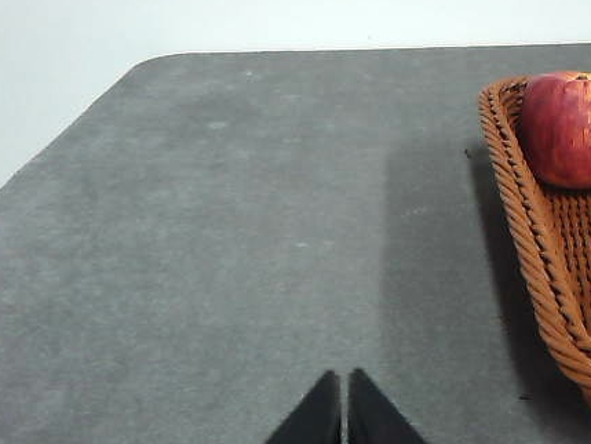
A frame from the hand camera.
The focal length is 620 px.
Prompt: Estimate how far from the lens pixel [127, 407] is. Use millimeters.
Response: about 279 millimeters

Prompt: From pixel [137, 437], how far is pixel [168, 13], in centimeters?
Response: about 55.4 centimeters

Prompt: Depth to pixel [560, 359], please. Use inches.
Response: about 8.0 inches

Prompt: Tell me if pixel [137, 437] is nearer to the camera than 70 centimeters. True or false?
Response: true

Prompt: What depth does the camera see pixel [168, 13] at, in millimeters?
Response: about 711 millimeters

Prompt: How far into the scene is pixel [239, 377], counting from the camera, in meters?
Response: about 0.289 meters

